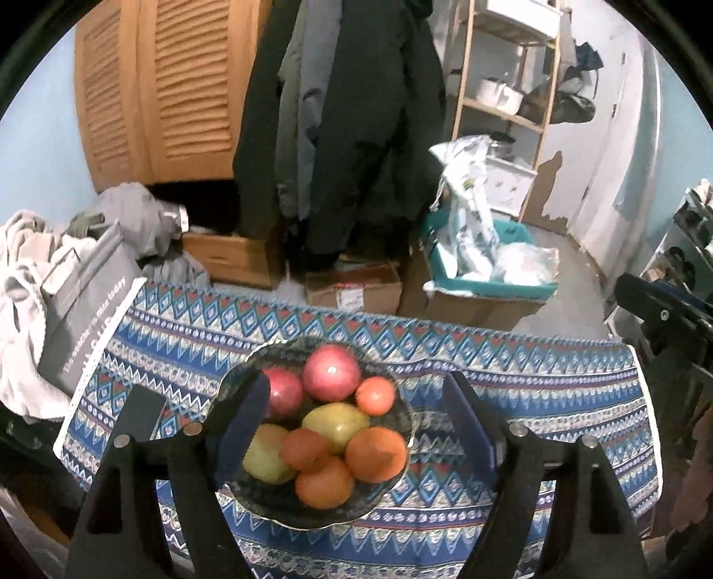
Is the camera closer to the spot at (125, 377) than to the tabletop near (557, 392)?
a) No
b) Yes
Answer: b
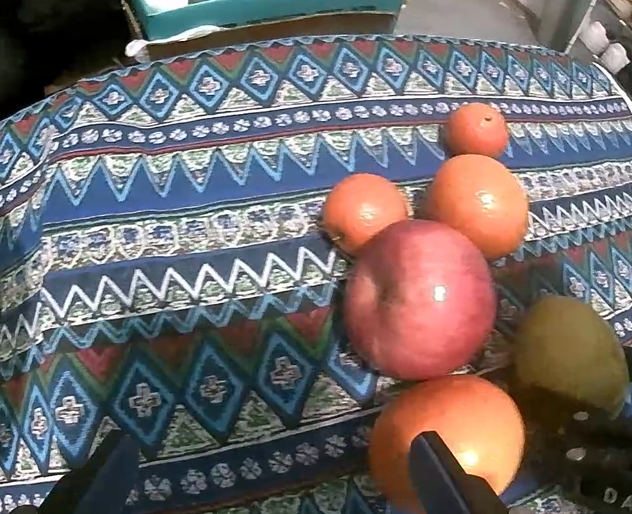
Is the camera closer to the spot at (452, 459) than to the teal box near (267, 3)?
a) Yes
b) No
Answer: a
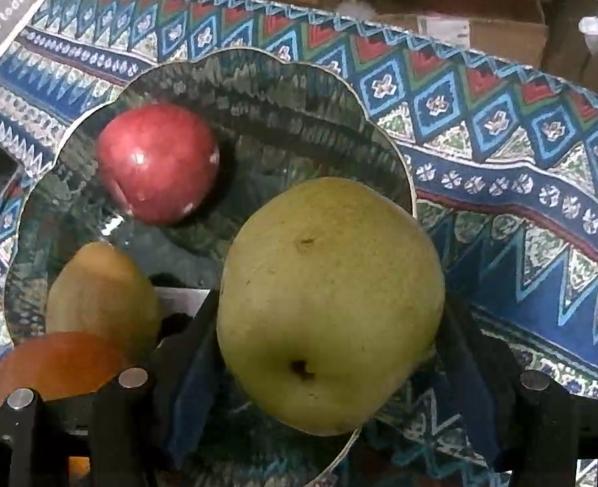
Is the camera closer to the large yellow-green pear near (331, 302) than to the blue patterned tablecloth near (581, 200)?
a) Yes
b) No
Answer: a
